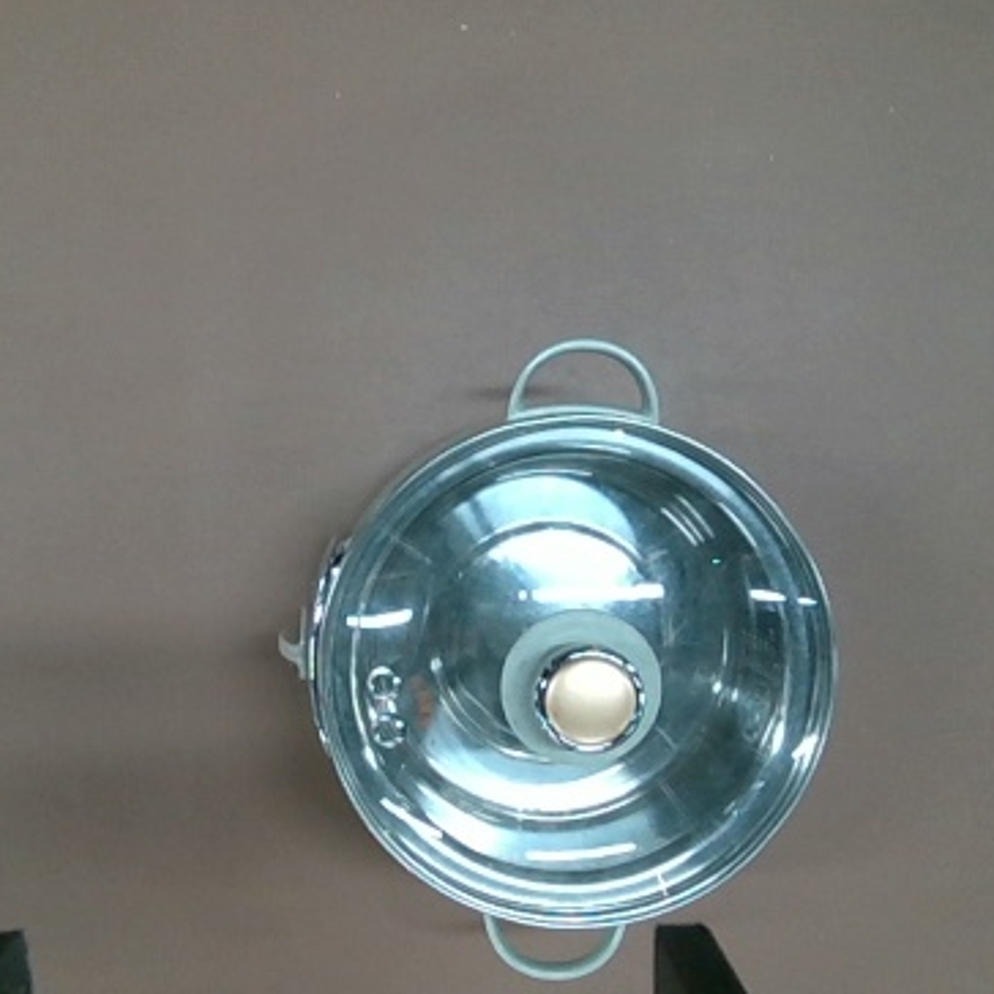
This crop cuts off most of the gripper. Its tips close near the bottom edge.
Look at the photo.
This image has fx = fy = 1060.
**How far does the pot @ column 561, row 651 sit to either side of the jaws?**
right 7.7 cm

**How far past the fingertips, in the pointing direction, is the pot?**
29.5 cm

